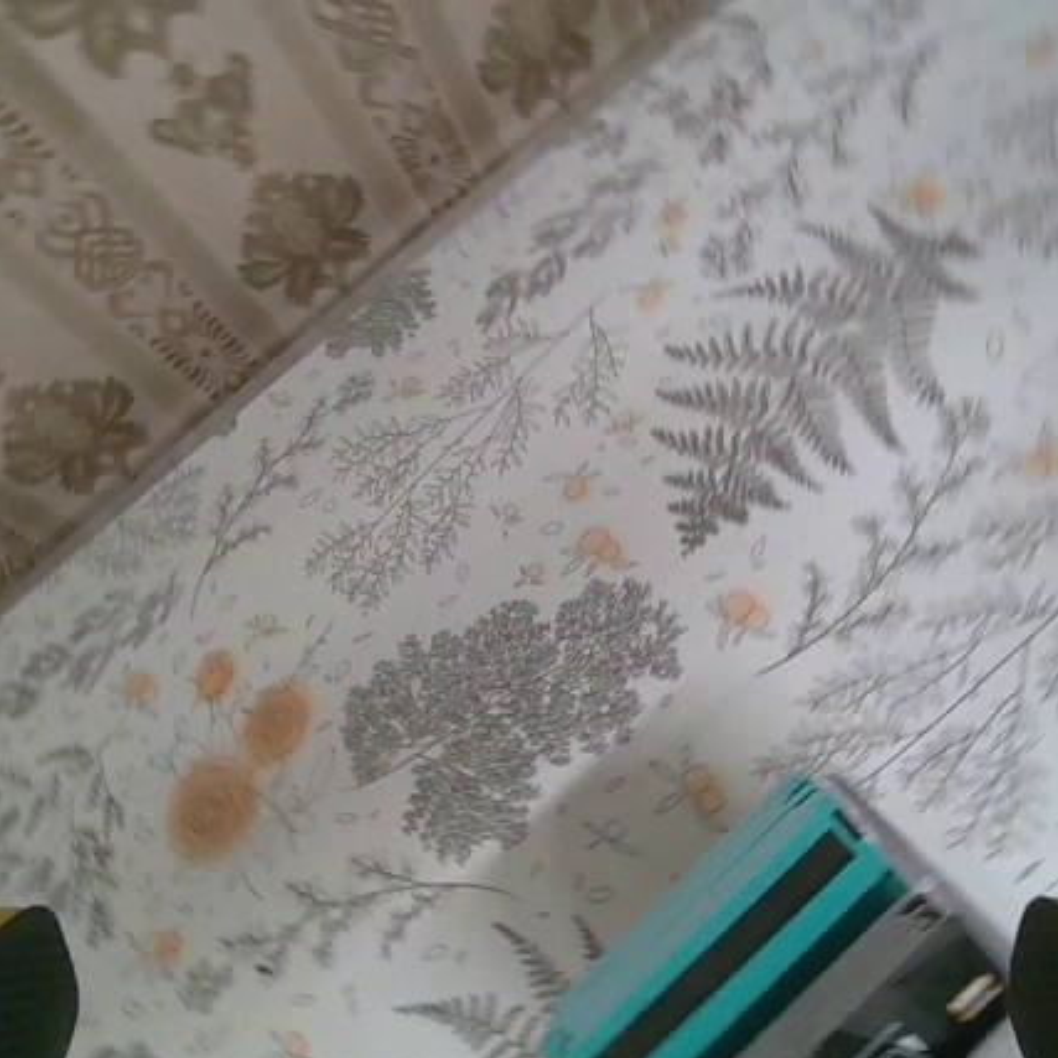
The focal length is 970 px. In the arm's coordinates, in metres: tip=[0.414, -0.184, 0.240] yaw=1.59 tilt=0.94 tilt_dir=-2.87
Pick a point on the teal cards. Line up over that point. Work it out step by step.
Teal cards: pixel (734, 955)
Going straight down, the gripper lands at: (753, 1011)
Offset right in the image ≈ -0.003 m
Offset up in the image ≈ 0.012 m
Image right, in the arm's axes = (cos(yaw), sin(yaw)) = (cos(1.59), sin(1.59)) = (-0.019, 1.000)
Image up, in the arm's axes = (-sin(yaw), cos(yaw)) = (-1.000, -0.019)
Move = offset right × image right + offset up × image up = -0.003 × (-0.019, 1.000) + 0.012 × (-1.000, -0.019) = (-0.012, -0.003) m
Goal = tip + move = (0.414, -0.184) + (-0.012, -0.003) = (0.402, -0.187) m
Length of the move = √((-0.012)² + (-0.003)²) = 0.012 m
Lined up before moving (within 0.02 m)? 0.012 < 0.02, so yes
